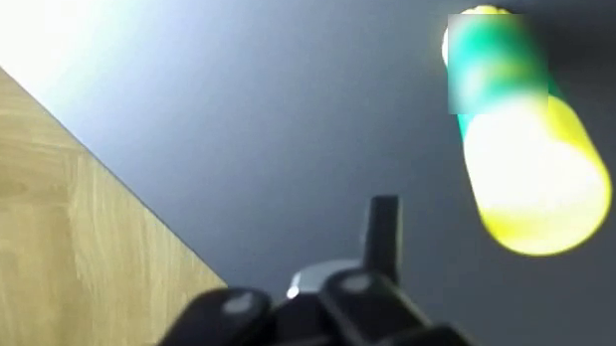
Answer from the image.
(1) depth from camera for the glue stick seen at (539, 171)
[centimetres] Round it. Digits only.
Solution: 17
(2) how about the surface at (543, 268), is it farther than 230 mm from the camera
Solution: yes
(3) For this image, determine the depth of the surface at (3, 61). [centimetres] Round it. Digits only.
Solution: 28
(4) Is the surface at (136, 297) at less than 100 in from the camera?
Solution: yes
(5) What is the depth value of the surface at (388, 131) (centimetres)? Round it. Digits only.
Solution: 28
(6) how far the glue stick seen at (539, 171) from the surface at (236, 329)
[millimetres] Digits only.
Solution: 91
